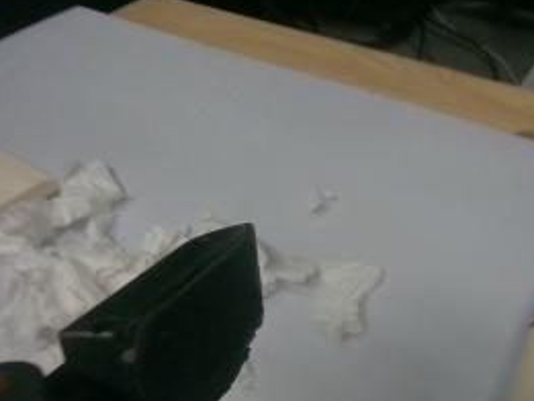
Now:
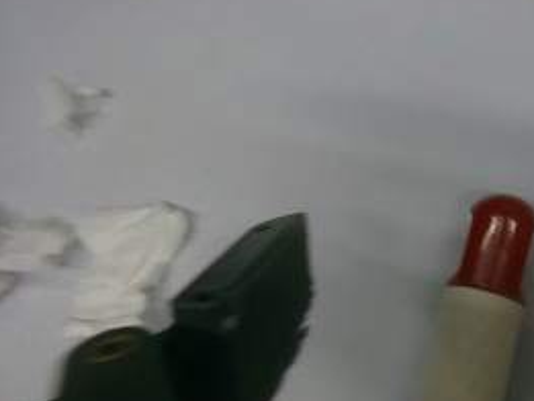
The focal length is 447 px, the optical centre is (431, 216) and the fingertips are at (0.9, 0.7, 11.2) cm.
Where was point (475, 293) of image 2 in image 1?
out of view
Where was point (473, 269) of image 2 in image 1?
out of view
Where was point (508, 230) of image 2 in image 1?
out of view
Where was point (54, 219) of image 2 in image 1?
[302, 258]
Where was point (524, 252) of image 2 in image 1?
out of view
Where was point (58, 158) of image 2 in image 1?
[308, 226]
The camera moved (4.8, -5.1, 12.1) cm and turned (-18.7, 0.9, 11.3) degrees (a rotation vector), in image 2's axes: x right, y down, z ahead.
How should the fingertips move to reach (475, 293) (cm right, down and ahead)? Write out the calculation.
In image 1: out of view, so can't triangulate
Depth by eye: about 11.8 cm
Right of the camera = (x - centre x) * depth / focal length = (475 - 431) * 11.8 / 447 = 1.2 cm
Down from the camera = (y - centre y) * depth / focal length = (293 - 216) * 11.8 / 447 = 2.0 cm
Offset = (right, down, depth) - fingertips = (1.2, 2.0, 11.8) - (0.9, 0.7, 11.2) = (0.3, 1.3, 0.6) cm
Between the fingers? maybe
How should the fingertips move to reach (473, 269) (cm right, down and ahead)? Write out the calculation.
In image 1: out of view, so can't triangulate
Depth by eye: about 12.1 cm
Right of the camera = (x - centre x) * depth / focal length = (473 - 431) * 12.1 / 447 = 1.1 cm
Down from the camera = (y - centre y) * depth / focal length = (269 - 216) * 12.1 / 447 = 1.4 cm
Offset = (right, down, depth) - fingertips = (1.1, 1.4, 12.1) - (0.9, 0.7, 11.2) = (0.2, 0.7, 0.9) cm
Between the fingers? maybe
